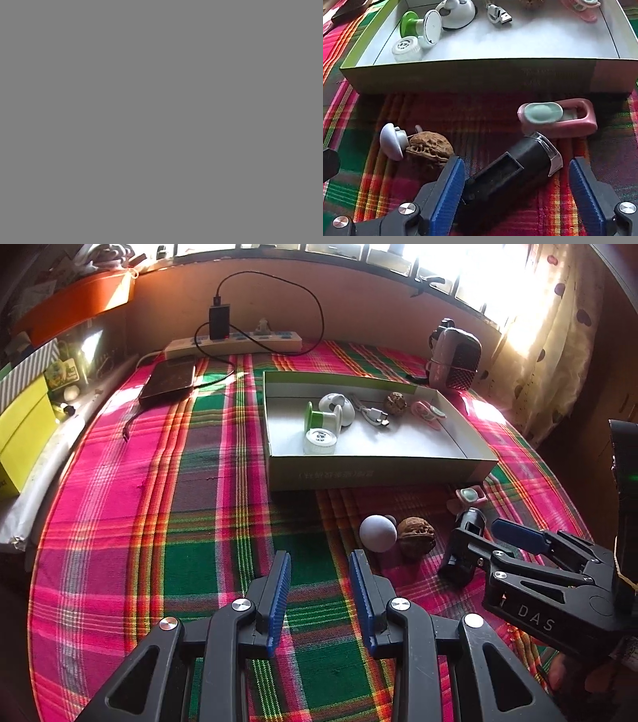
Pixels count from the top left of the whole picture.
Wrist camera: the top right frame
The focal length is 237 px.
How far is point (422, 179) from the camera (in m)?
0.139
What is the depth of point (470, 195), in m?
0.113
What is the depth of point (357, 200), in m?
0.130
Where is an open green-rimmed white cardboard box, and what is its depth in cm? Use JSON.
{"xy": [493, 72], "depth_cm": 15.7}
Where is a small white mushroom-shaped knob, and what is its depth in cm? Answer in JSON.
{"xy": [392, 140], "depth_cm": 13.3}
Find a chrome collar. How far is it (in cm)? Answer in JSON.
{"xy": [555, 156], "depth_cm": 12.4}
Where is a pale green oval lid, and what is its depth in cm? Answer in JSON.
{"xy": [557, 116], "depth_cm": 13.5}
